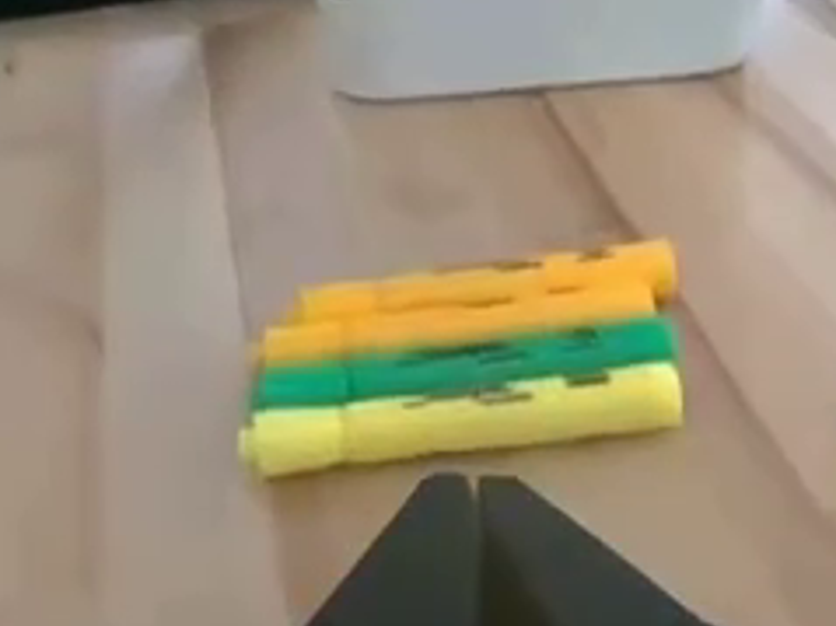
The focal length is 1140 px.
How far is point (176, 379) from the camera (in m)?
0.348
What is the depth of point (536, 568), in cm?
8.3
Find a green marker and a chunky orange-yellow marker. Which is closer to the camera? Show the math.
Green marker: pixel (435, 372), depth ≈ 31.8 cm
Chunky orange-yellow marker: pixel (638, 260), depth ≈ 35.2 cm
Depths: 31.8 < 35.2
Answer: green marker
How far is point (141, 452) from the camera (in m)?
0.324
